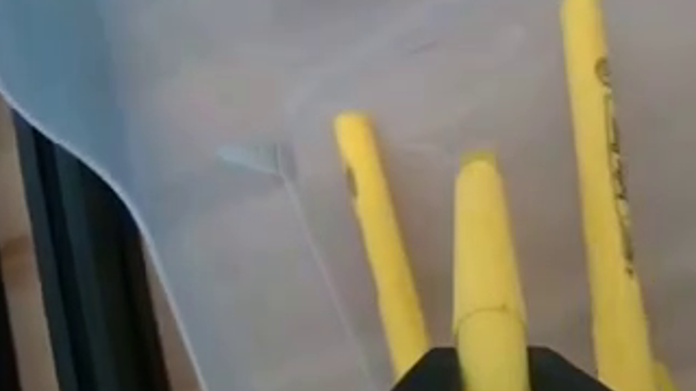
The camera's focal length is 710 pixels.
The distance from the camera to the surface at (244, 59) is 8.0 in.
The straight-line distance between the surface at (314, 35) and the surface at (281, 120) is 1.0 in.
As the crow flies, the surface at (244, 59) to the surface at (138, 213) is 2.1 in.
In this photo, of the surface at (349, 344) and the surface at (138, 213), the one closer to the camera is the surface at (349, 344).
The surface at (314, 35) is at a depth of 7.7 in.
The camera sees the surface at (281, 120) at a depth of 7.7 in.
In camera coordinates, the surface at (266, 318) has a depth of 7.4 in.
